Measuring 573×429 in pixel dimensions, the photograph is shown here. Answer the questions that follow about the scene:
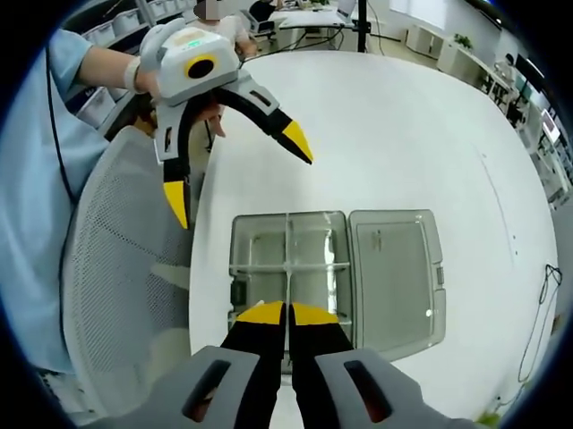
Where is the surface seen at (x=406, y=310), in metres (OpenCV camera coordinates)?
(0.127, 0.098, 0.155)

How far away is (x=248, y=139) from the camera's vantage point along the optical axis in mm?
298

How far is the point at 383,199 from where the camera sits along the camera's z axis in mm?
229

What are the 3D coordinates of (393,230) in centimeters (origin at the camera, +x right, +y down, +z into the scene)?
(11.8, 1.3, 18.7)

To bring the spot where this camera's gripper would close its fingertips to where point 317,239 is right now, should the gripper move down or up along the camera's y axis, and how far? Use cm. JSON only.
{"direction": "up", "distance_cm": 3.7}

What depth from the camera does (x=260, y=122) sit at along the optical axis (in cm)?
17.8

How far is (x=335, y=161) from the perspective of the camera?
26.0 centimetres

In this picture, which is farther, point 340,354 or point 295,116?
point 295,116

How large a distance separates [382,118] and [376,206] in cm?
19.4

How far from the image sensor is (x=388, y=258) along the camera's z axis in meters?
0.177

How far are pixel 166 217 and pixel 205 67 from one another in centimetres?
21.2

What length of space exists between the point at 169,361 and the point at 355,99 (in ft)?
1.875

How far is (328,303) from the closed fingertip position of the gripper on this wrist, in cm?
8.4

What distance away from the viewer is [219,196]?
0.859 ft

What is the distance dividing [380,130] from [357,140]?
56mm

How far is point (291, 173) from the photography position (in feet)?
0.853

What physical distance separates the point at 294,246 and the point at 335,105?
0.282 m

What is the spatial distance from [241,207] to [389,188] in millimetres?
206

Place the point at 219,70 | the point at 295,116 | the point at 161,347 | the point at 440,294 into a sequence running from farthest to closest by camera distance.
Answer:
the point at 295,116 > the point at 161,347 > the point at 440,294 > the point at 219,70

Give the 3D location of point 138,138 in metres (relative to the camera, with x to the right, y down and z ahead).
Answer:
(-0.199, -0.108, 0.178)

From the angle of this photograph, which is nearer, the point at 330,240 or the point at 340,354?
the point at 340,354

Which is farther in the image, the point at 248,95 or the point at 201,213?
the point at 201,213

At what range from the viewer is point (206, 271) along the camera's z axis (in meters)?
0.222

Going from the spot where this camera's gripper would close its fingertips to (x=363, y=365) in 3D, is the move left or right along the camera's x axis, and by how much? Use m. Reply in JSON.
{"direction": "right", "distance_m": 0.022}

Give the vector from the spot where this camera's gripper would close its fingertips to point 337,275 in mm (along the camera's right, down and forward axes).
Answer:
(53, 2, 74)

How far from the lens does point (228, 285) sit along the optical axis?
0.700 feet

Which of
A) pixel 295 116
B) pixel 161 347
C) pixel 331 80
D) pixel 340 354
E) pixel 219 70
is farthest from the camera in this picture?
pixel 331 80
